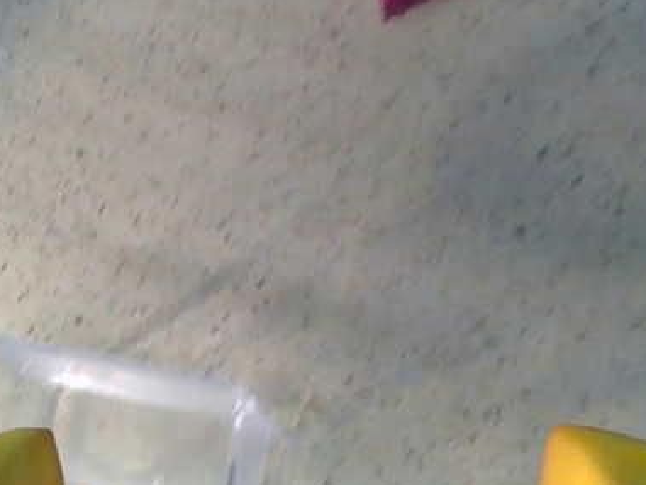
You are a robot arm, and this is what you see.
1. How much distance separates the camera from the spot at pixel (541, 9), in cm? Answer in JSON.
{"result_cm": 26.2}
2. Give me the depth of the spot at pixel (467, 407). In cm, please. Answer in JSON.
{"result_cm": 24.1}
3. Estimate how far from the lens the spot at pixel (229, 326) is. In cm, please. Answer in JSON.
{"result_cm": 26.3}
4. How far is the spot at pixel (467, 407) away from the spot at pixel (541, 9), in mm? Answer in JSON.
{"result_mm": 156}
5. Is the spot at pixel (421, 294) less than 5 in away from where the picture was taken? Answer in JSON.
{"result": false}
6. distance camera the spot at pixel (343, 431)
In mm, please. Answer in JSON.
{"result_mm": 248}
